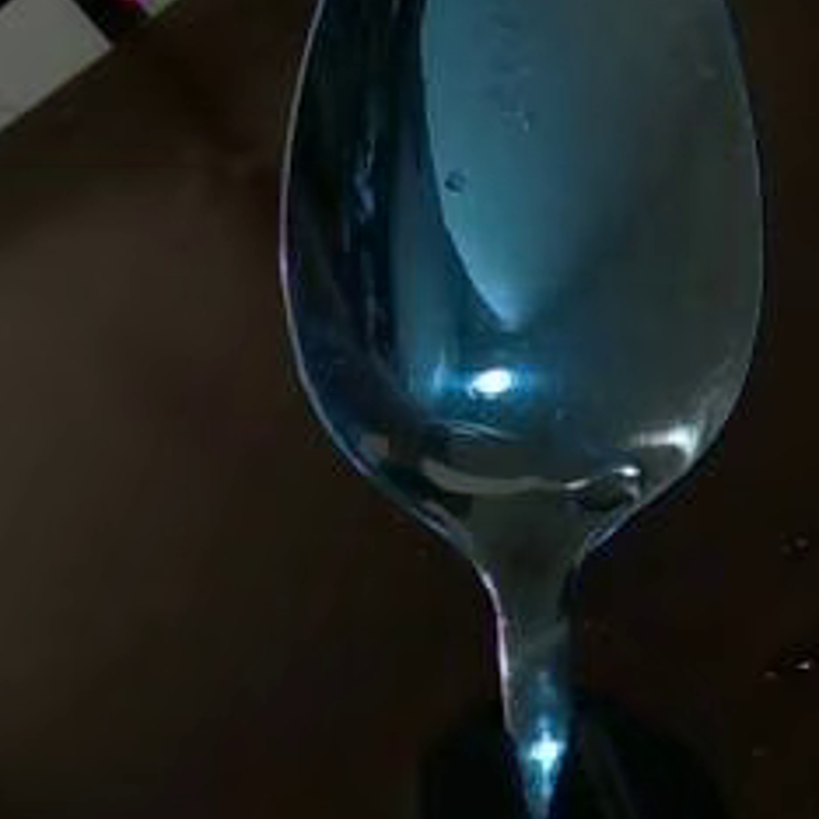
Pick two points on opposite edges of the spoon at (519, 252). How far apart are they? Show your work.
Real span ≈ 4.3 cm
Endpoints: (281, 252), (761, 252)
Span in pixels = 761 − 281 = 480 px
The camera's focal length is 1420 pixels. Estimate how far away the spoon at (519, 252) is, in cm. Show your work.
Distance = focal length × real span / span in pixels = 1420 × 4.3 / 480 = 12.7 cm
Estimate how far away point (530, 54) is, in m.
0.123
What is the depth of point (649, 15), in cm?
12.3
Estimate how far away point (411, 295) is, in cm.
12.5
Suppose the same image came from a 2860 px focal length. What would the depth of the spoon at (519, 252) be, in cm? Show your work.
Distance = focal length × real span / span in pixels = 2860 × 4.3 / 480 = 25.6 cm
